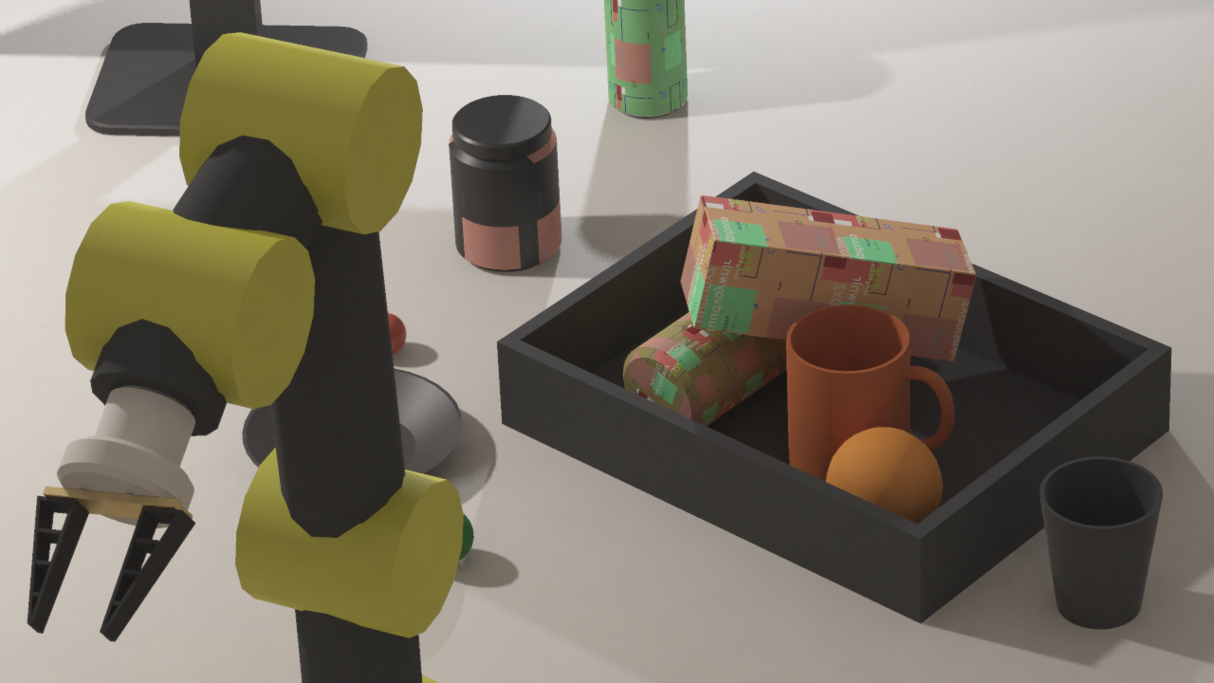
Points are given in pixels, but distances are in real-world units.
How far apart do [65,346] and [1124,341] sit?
2.699 feet

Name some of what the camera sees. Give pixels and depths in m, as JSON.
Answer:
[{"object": "cup", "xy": [1100, 538], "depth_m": 3.378}, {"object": "mug", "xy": [851, 382], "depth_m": 3.520}]

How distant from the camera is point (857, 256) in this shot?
3.581 metres

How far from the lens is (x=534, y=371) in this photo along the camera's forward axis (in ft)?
11.871

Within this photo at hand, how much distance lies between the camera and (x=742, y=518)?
3532mm

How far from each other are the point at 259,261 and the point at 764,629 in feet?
2.192

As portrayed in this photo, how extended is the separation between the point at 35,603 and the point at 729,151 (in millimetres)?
1201

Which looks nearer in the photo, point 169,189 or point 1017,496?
point 1017,496

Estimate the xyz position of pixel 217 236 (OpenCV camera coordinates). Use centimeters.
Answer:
(-23.5, -6.3, 294.6)

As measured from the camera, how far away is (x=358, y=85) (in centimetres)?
298.2

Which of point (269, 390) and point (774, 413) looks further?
point (774, 413)

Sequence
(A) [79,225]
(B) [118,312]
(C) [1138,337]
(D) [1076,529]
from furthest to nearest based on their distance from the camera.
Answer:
(A) [79,225], (C) [1138,337], (D) [1076,529], (B) [118,312]

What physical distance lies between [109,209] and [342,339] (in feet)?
0.632

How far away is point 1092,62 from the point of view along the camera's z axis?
4.076 meters

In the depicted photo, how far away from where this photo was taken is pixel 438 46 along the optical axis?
4.141 metres

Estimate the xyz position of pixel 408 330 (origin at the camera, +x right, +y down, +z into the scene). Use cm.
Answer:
(-15.4, -0.8, 378.4)

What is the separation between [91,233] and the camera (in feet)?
9.710

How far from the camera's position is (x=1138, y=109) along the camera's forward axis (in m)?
4.011
